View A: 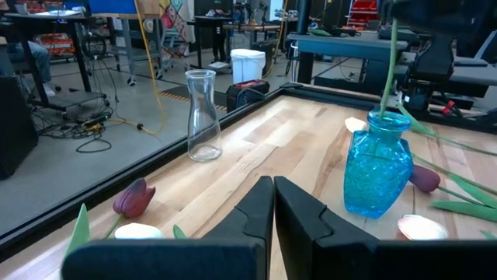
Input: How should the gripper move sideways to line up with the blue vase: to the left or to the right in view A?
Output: Right
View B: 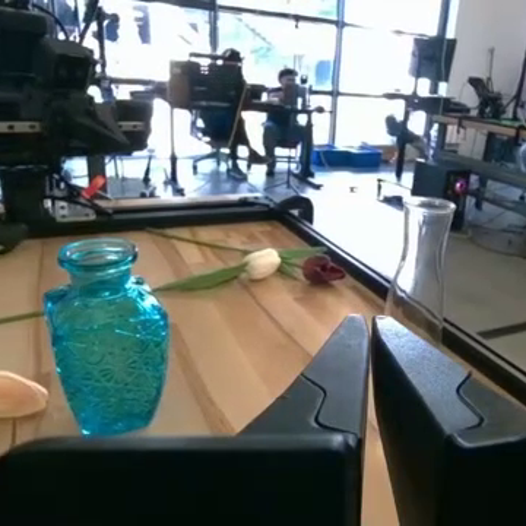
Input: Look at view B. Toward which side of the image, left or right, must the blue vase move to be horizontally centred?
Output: Right
